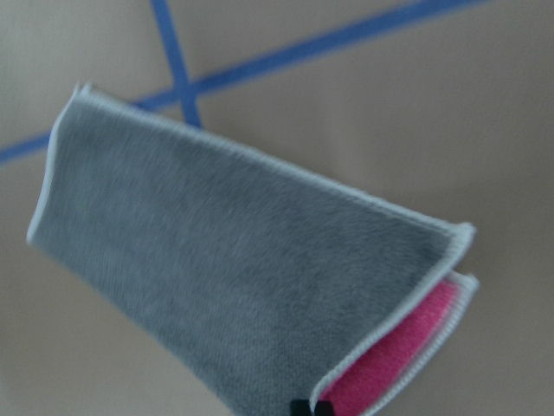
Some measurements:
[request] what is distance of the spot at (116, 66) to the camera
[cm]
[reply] 24.0 centimetres
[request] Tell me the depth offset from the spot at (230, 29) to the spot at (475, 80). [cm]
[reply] -3.3 centimetres
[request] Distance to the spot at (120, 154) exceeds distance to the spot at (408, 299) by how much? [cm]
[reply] 5.1 centimetres
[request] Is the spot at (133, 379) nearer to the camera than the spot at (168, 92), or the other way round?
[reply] the spot at (168, 92)
